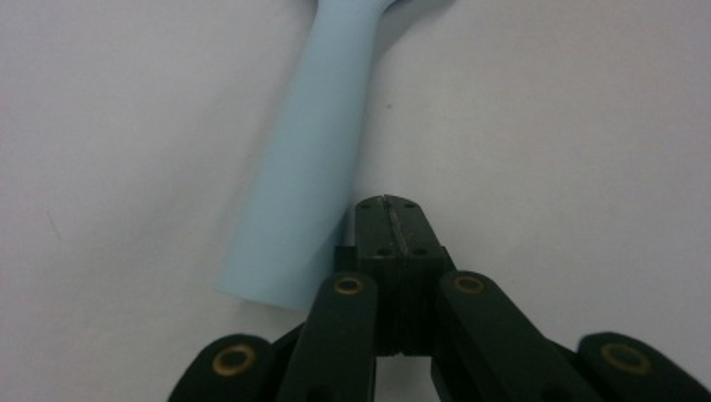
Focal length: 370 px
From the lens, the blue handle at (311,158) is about 111mm away.
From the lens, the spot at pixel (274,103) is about 133mm away.
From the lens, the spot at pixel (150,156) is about 128mm away.
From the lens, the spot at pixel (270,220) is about 102mm away.
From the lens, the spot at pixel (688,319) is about 111mm away.
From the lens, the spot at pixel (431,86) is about 134mm away.
